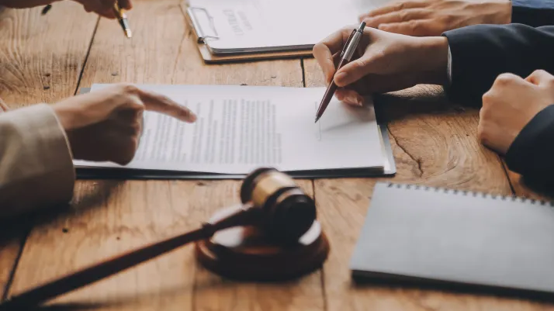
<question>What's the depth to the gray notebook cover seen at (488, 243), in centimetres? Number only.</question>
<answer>99.1</answer>
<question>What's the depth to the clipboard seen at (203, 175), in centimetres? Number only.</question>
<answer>108.5</answer>
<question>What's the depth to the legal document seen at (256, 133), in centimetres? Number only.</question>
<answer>114.4</answer>
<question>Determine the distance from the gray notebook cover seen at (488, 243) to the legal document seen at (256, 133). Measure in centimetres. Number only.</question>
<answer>26.9</answer>
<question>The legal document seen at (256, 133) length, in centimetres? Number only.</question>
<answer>29.1</answer>
